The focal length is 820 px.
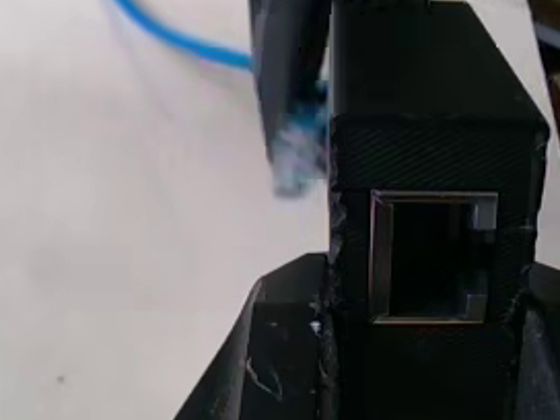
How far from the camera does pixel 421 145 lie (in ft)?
0.260

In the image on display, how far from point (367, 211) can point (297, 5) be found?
0.269 feet

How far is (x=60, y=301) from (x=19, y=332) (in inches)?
0.57

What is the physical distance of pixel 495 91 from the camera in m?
0.085

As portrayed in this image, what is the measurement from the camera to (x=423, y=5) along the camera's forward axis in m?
0.116

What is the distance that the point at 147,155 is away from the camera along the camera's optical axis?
0.277 m

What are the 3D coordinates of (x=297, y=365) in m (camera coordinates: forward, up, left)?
(0.072, -0.014, -0.002)

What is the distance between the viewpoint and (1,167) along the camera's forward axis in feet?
0.841

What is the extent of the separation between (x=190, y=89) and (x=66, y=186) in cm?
7.1

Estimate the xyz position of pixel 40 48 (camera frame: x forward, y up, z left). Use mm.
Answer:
(303, 59, 87)

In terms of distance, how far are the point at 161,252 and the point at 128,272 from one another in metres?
0.013

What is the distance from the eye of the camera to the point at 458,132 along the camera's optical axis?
0.259 ft

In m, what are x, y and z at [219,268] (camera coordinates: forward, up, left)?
(0.249, -0.018, 0.018)

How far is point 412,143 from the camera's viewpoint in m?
0.079

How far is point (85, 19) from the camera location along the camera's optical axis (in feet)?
1.060

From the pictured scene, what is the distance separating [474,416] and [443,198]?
24mm

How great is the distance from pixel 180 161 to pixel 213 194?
0.018 meters

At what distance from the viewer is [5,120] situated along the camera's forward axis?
0.272 metres
